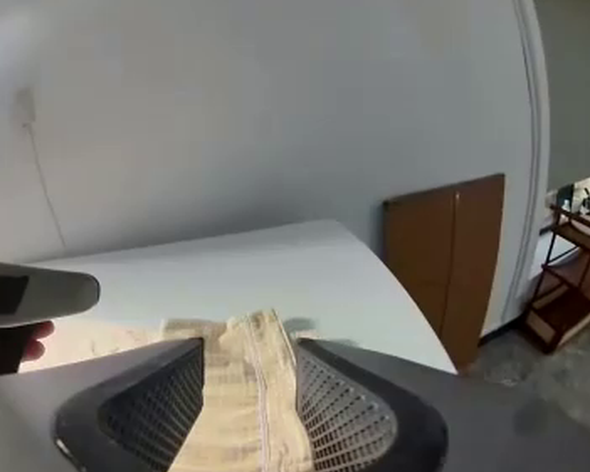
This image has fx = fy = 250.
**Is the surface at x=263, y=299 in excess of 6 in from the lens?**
yep

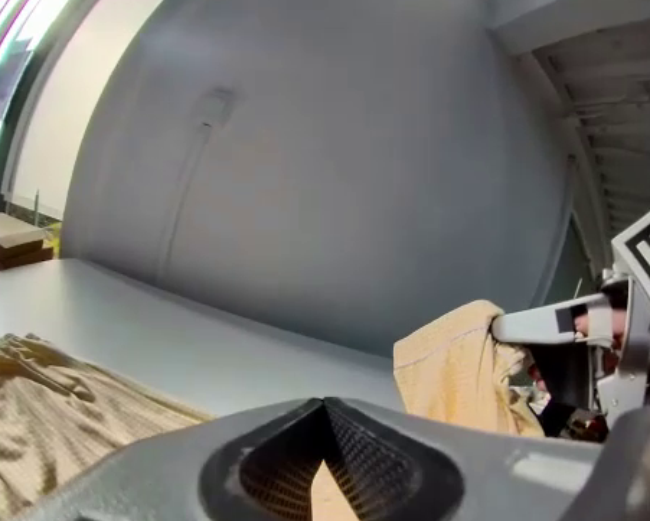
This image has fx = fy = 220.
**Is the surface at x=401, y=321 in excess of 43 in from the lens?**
nope

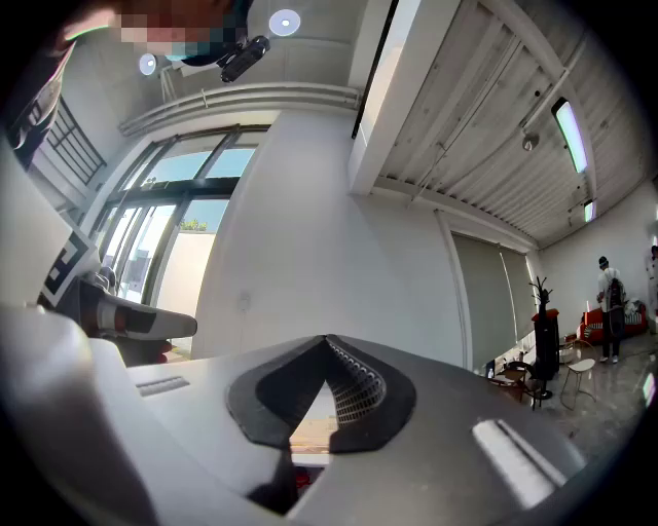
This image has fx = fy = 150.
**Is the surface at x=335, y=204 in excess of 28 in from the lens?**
yep

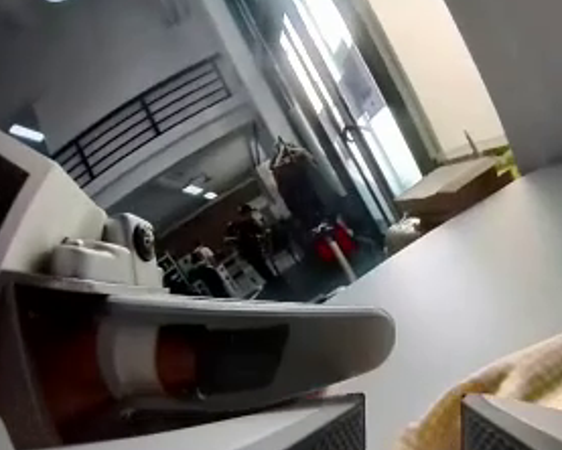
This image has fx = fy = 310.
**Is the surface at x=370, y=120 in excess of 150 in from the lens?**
nope

